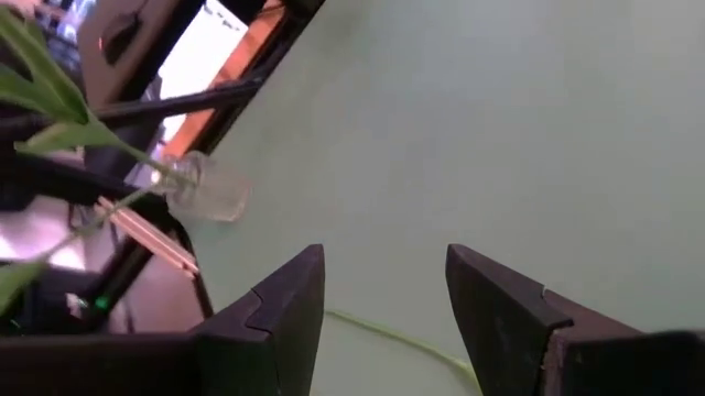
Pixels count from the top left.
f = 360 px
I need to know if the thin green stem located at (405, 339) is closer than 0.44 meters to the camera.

yes

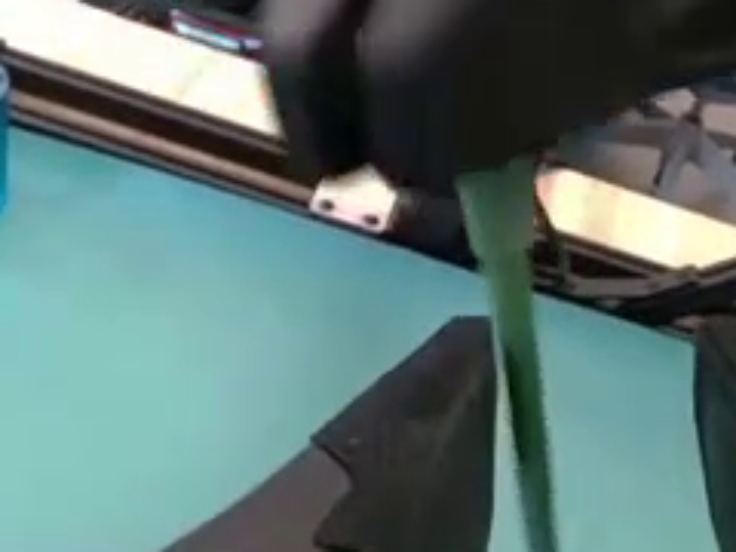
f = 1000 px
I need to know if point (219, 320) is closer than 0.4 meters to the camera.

no

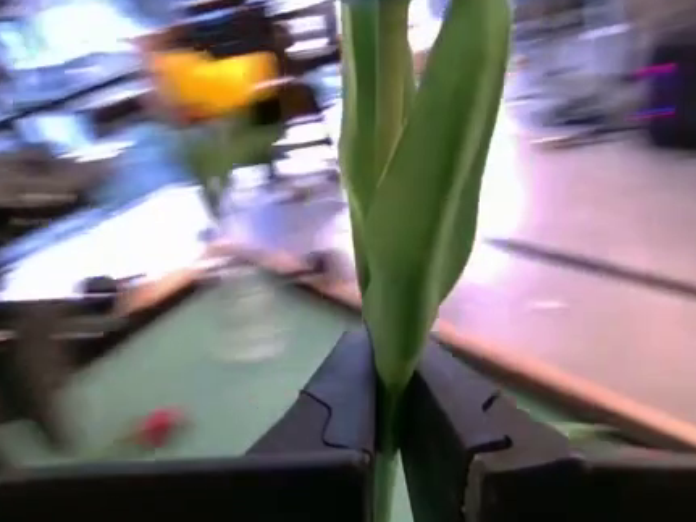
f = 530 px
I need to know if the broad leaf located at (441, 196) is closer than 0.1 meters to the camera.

yes

